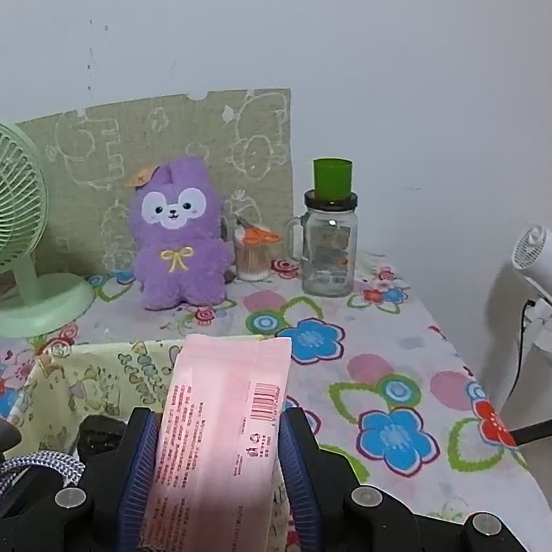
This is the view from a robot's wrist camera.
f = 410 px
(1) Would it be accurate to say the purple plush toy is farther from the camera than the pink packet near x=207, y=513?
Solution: Yes.
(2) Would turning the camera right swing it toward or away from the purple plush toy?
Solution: Away from.
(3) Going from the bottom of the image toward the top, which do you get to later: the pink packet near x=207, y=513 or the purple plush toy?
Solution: The purple plush toy.
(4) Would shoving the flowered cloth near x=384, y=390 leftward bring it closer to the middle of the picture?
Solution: Yes.
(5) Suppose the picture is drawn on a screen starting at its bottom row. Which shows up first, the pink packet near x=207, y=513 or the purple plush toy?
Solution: The pink packet.
